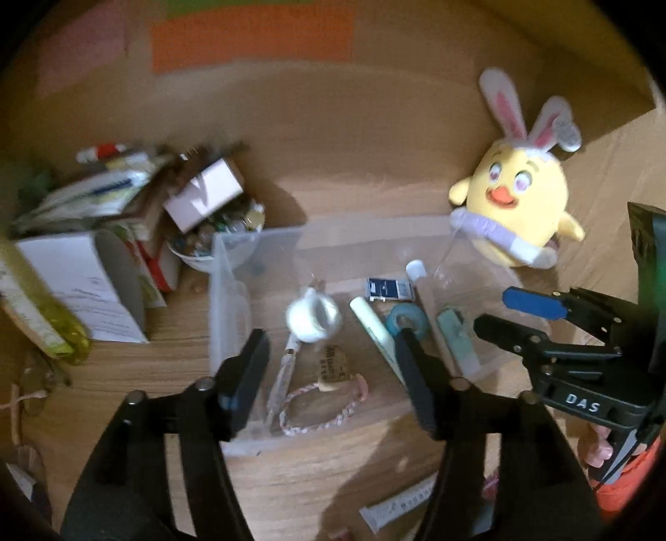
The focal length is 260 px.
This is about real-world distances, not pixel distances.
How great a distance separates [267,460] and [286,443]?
7.7cm

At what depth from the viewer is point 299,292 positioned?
0.846 ft

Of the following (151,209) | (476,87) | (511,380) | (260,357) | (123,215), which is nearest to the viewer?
(260,357)

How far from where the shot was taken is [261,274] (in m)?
0.237

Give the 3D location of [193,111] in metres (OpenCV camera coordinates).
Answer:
(-0.144, -0.164, 0.198)

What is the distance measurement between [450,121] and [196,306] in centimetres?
38.4

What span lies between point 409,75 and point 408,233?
0.191 metres

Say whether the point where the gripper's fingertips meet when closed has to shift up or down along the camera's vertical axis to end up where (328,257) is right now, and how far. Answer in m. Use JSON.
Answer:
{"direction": "up", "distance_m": 0.046}

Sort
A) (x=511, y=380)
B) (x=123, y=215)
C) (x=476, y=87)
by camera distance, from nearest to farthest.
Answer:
(x=123, y=215)
(x=511, y=380)
(x=476, y=87)

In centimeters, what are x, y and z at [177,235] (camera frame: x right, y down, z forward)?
(-15.0, -3.4, 21.4)

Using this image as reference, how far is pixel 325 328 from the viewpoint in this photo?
19.9cm

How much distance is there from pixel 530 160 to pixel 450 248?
16.4cm

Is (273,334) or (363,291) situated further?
(363,291)

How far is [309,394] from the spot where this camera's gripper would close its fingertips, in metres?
0.089

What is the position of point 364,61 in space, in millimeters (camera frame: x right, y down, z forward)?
(34, -223, 205)

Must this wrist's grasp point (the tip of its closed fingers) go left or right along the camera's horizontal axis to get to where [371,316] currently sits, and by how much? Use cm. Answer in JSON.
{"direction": "right", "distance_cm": 3.5}

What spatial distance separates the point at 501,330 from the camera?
0.134m

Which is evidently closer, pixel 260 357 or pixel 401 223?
pixel 260 357

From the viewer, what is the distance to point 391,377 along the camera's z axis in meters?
0.205

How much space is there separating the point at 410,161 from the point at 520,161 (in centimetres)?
15.2

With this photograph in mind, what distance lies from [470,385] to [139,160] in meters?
0.278

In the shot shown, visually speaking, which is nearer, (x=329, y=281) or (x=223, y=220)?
(x=223, y=220)

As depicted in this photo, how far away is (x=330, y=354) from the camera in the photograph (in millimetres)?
196

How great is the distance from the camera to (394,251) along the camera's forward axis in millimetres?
265

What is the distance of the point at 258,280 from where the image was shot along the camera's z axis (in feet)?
0.793

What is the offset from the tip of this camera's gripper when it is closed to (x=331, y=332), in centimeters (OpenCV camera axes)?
(0.0, 1.6, 7.2)

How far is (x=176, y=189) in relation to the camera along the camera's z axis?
173 millimetres
